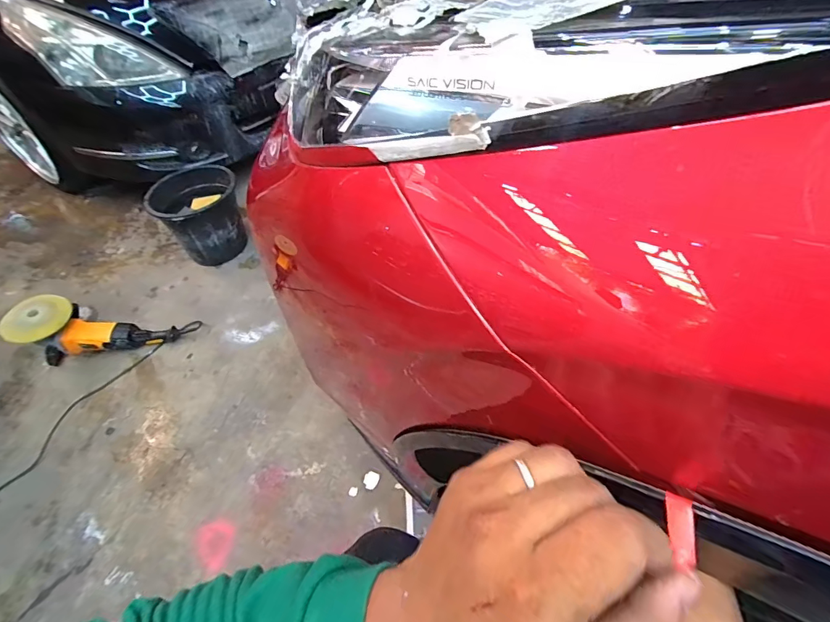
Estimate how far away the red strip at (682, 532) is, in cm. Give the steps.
Edge pixels: (678, 495), (684, 572)
True span ≈ 3.6 cm
Span in pixels = √((684 − 678)² + (572 − 495)²) = 77 px
Focal length ≈ 410 px
Distance from the camera = focal length × true span ÷ span in pixels = 410 × 3.6 ÷ 77 = 19.2 cm
